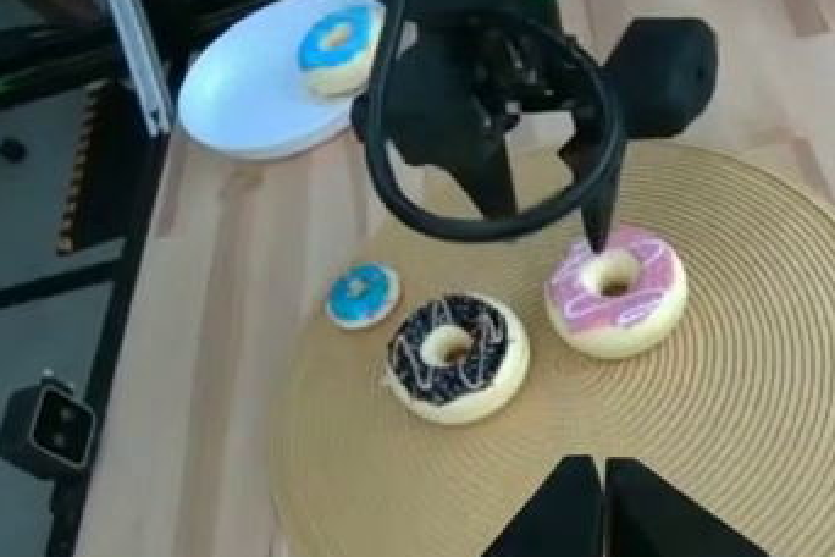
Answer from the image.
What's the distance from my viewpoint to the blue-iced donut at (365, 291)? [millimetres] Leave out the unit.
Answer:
514
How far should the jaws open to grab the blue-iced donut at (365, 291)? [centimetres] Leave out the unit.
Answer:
4.8
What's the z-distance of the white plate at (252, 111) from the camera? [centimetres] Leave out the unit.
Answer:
65.7
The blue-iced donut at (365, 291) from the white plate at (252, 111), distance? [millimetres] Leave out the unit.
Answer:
251
